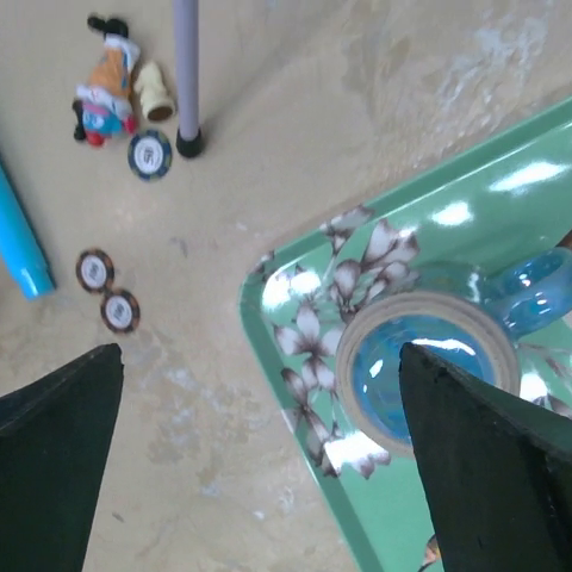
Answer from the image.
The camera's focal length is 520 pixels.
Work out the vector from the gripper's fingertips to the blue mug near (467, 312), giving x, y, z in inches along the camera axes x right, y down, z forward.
(3.6, -0.7, 3.0)
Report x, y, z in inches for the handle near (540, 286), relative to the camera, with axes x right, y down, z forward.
(5.0, -0.1, 9.4)
